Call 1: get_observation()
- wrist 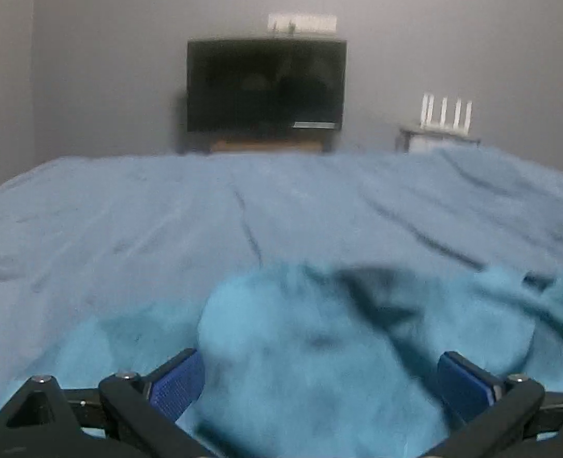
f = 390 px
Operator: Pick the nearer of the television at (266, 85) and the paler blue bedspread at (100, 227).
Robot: the paler blue bedspread
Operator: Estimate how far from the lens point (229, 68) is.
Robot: 2.0 meters
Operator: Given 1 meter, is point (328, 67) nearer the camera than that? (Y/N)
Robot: N
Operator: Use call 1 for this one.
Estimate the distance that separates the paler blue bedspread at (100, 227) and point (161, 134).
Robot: 1.9 meters
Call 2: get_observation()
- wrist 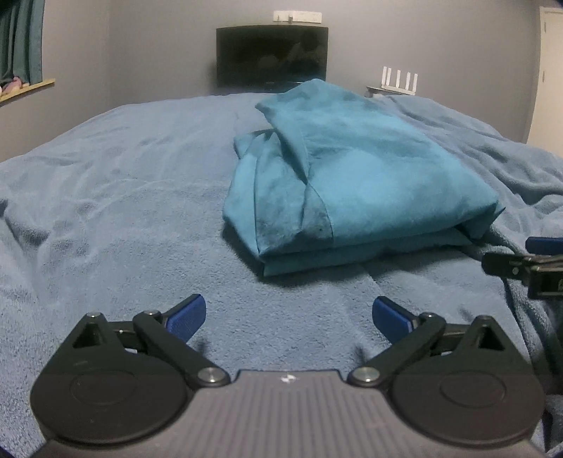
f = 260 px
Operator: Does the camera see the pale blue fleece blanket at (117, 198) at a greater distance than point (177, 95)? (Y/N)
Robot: N
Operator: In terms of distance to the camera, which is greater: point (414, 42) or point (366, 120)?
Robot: point (414, 42)
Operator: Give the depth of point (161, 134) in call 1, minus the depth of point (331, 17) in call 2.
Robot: 0.7 meters
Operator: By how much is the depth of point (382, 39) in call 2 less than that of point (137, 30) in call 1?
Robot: 0.4 meters
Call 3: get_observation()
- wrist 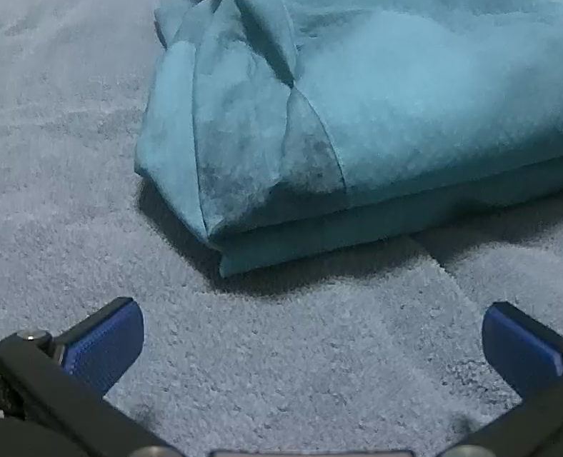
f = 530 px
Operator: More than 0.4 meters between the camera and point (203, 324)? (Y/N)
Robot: N
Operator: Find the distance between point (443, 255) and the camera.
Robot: 0.2 meters
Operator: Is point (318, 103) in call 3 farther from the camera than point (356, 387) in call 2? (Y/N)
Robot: Y
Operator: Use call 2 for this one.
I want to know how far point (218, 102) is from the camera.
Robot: 0.8 meters
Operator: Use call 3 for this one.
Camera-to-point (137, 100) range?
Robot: 0.3 meters
